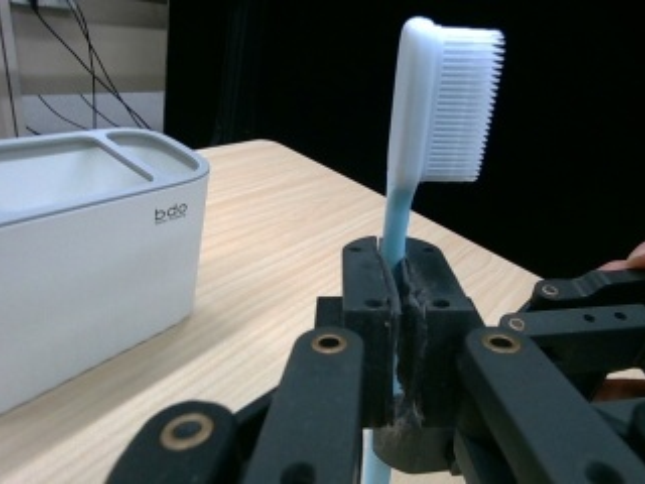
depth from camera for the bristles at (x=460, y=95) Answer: 80 mm
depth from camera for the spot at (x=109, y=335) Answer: 256 mm
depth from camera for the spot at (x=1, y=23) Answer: 1230 mm
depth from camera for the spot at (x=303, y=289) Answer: 364 mm
